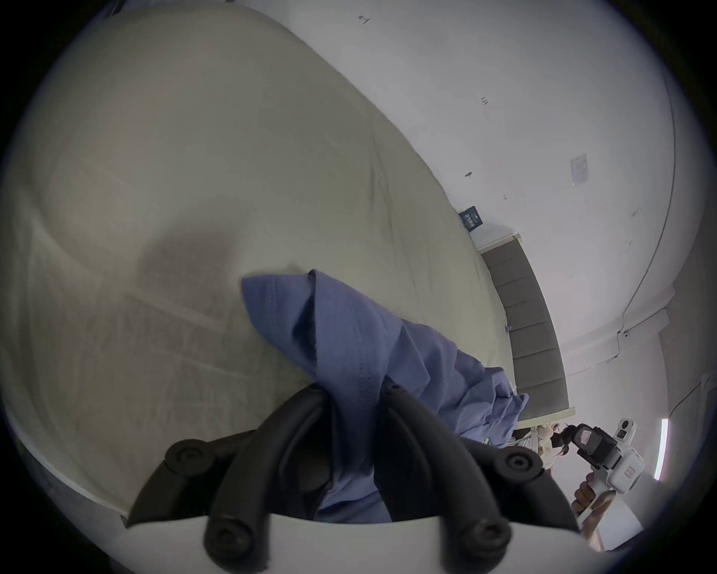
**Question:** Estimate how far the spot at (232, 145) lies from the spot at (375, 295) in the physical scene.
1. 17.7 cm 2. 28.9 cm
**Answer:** 1

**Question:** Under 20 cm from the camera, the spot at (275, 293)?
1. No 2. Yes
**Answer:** 2

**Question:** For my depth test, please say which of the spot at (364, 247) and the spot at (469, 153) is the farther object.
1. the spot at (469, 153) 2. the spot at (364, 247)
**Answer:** 1

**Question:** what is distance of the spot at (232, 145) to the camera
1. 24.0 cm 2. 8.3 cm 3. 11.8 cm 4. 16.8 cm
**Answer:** 3

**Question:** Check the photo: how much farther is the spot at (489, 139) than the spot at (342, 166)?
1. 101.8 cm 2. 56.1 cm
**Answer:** 2

